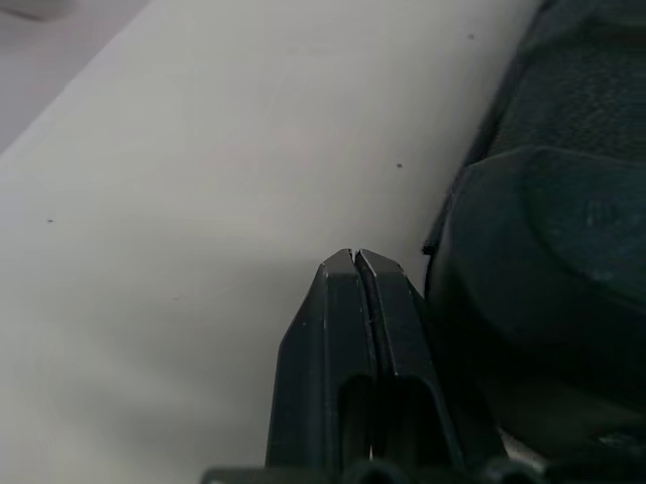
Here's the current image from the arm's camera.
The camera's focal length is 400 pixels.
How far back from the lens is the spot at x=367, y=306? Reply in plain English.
Roughly 7 centimetres from the viewpoint.
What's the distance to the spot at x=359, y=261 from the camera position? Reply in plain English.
Roughly 8 centimetres from the viewpoint.
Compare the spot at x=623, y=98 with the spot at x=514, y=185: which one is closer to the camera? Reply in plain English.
I'd say the spot at x=514, y=185.
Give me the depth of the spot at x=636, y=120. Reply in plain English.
The spot at x=636, y=120 sits about 8 centimetres away.
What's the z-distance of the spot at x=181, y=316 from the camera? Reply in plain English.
Its depth is about 11 centimetres.
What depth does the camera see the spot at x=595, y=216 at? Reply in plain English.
Estimated at 6 centimetres.
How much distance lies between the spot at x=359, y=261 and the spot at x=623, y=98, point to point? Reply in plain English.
Just about 7 centimetres.
